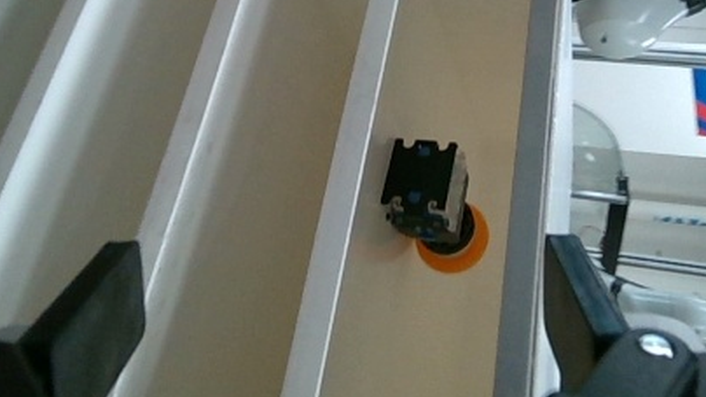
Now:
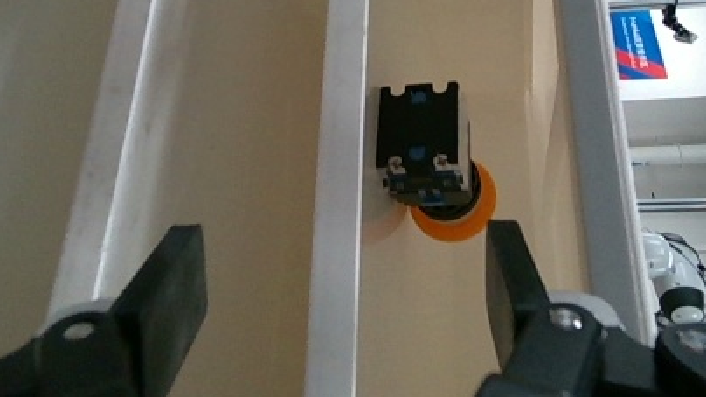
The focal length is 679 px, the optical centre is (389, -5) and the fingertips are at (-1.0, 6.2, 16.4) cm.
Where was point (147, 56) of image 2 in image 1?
[215, 94]
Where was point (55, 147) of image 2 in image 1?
[141, 148]
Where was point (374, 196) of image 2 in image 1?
[379, 226]
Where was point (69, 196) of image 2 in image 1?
[146, 193]
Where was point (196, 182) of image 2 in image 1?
[244, 189]
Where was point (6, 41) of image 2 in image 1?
[118, 63]
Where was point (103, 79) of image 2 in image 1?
[181, 109]
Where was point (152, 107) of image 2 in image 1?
[215, 132]
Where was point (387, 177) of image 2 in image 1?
[390, 212]
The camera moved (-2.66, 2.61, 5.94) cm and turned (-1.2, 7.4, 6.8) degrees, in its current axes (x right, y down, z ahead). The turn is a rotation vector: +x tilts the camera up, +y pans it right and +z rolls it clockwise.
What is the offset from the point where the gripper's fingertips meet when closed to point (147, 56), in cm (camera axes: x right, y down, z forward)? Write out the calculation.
Match in image 1: (215, 94)
Lens distortion: small
Corrected for the turn = (215, 94) rotated by (1.2, -7.4, -6.8) degrees = (132, 109)
Shift in y = 109 - 56 = 53 px
Pixels from centre = 109 - (-5) = 114 px
Depth = (focal length * move down - pixels from centre * move ahead) / shift = (679 * 2.61 - 114 * 5.94) / 53 = (1772.19 - 677.16) / 53 = 1095.03 / 53 = 20.7 cm
Right of the camera = (x - centre x) * depth / focal length = (147 - 389) * 20.7 / 679 = -7.4 cm
Down from the camera = (y - centre y) * depth / focal length = (56 - (-5)) * 20.7 / 679 = 1.9 cm
From the fingertips = (right, down, depth) - fingertips = (-7.4, 1.9, 20.7) - (-1.0, 6.2, 16.4) = (-6.4, -4.3, 4.3) cm
Between the fingers? no
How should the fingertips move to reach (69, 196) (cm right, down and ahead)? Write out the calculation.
Match in image 1: (146, 193)
Lens distortion: small, but the point shifts too little to triangulate reliably
Depth ~ 25.8 cm
Right of the camera ~ -12.3 cm
Down from the camera ~ 7.7 cm
From the fingertips = (right, down, depth) - fingertips = (-12.3, 7.7, 25.8) - (-1.0, 6.2, 16.4) = (-11.3, 1.5, 9.4) cm
Between the fingers? no
